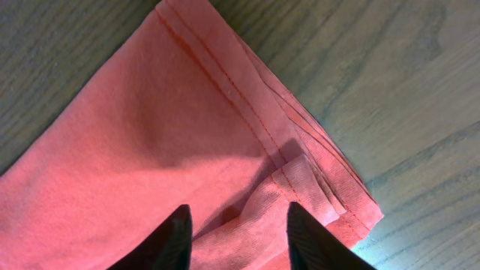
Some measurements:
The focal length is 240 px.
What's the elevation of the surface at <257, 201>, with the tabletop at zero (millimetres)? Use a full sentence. The surface at <257, 201> is 16 mm above the tabletop.
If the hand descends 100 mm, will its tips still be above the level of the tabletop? No
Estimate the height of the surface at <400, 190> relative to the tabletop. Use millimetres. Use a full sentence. Measured up from the tabletop, the surface at <400, 190> is at 0 mm.
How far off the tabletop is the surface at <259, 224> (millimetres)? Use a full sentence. Relative to the tabletop, the height of the surface at <259, 224> is 20 mm.
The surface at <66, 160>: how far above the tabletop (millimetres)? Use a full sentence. The surface at <66, 160> is 17 mm above the tabletop.
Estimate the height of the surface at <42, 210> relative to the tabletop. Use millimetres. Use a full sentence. The surface at <42, 210> is 19 mm above the tabletop.
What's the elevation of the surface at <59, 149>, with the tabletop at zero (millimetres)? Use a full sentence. Measured up from the tabletop, the surface at <59, 149> is at 16 mm.
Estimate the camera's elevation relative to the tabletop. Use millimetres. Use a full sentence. The lens's height over the tabletop is 126 mm.
